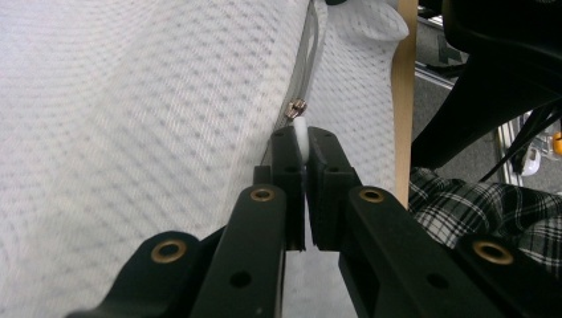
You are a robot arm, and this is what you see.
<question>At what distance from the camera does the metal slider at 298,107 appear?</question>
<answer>roughly 15.0 centimetres</answer>
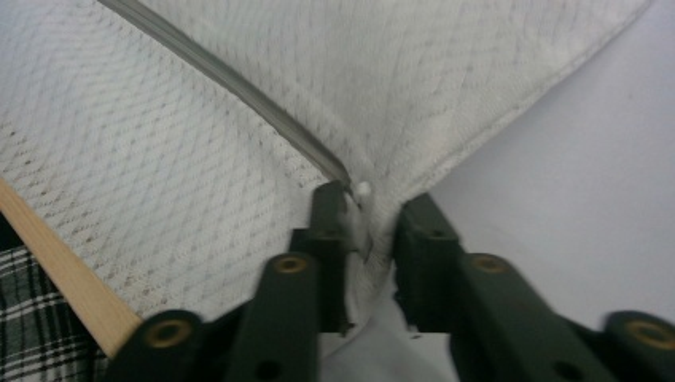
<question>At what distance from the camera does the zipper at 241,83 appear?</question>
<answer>roughly 15.9 centimetres</answer>
